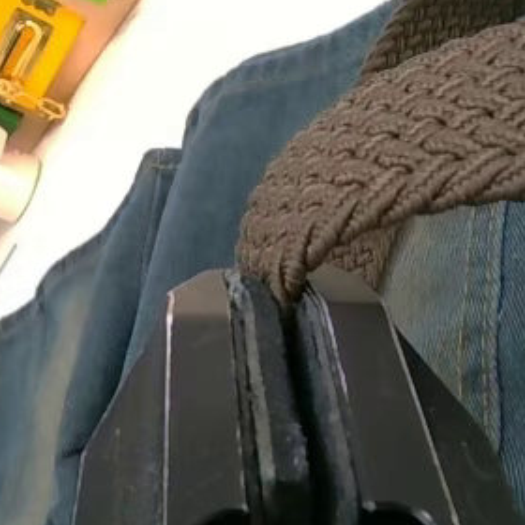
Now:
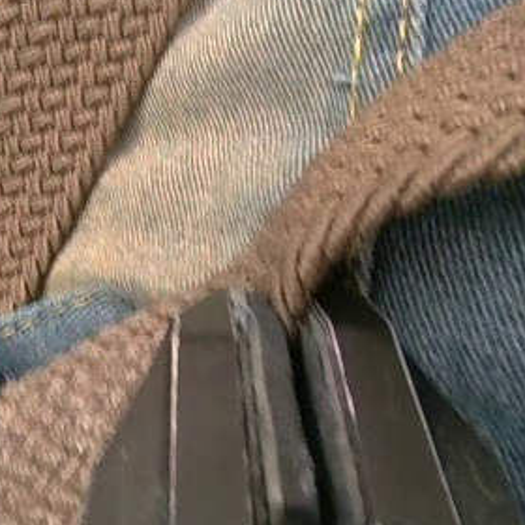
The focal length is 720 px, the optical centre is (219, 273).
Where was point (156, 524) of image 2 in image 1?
on the gripper
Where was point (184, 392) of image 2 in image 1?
on the gripper
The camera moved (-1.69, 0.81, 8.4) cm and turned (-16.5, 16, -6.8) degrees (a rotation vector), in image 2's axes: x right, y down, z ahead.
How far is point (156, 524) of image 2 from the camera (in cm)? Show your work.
Match in image 1: it moves with the camera, so can't triangulate
Depth ~ 5.8 cm
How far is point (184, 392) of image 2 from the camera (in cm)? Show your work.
Match in image 1: it moves with the camera, so can't triangulate
Depth ~ 6.8 cm
